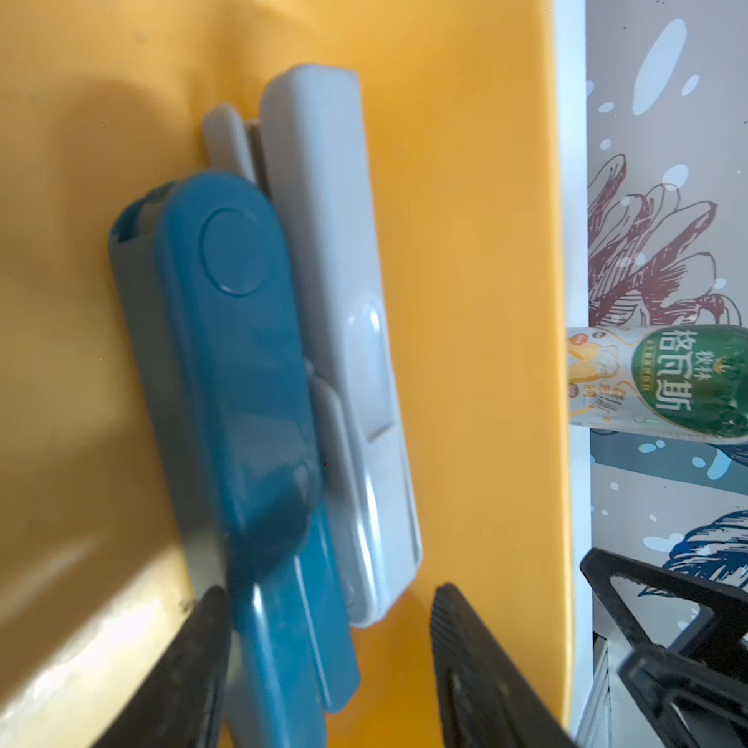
Which lies nearer to the arm's fingertips, the boxed teal pliers seen at [227, 388] or the green can seen at [672, 382]? Tell me briefly.
closer: the boxed teal pliers

